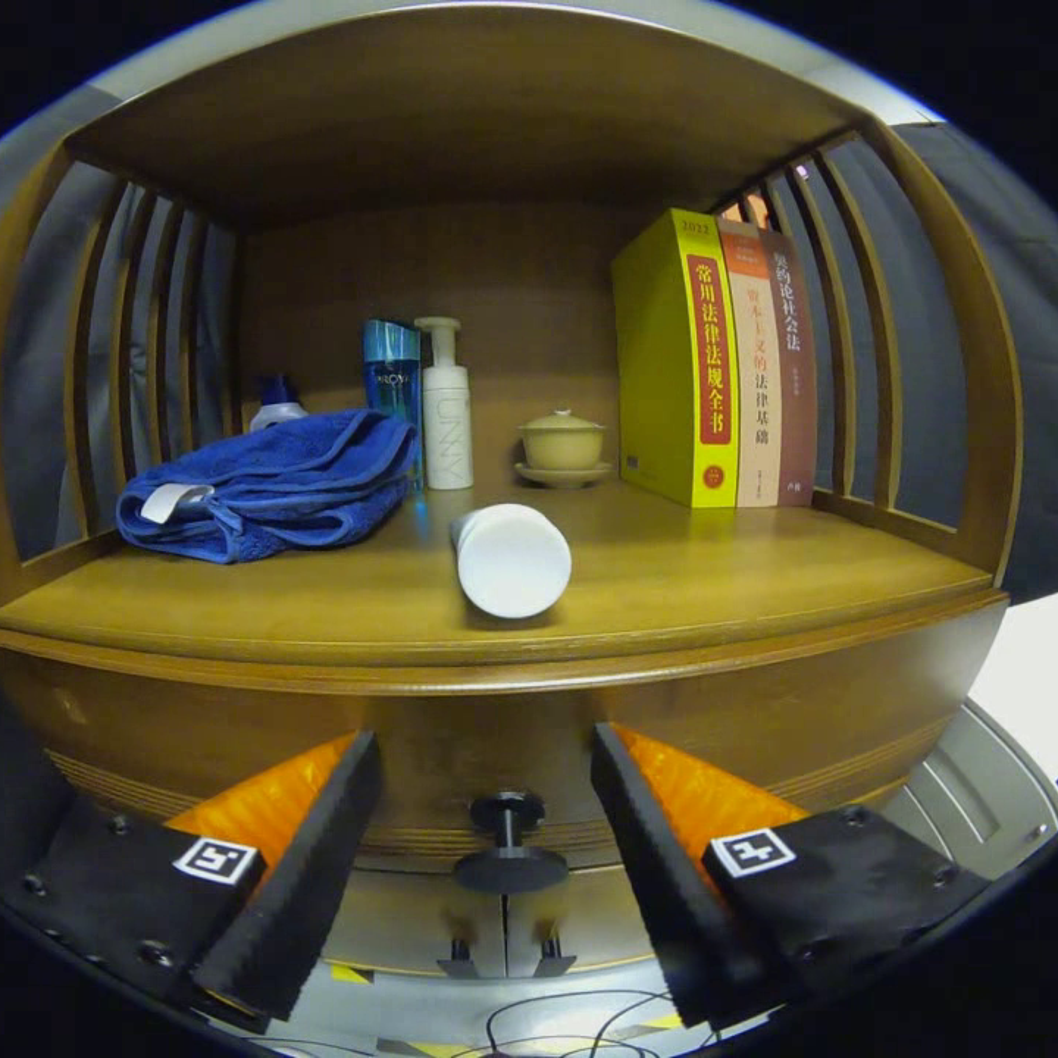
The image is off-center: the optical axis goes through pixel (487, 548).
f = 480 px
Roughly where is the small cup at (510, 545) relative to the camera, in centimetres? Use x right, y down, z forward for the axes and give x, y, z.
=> (0.7, -0.1, 15.2)
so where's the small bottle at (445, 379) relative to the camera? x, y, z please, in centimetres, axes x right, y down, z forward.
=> (-3.9, -17.8, 41.5)
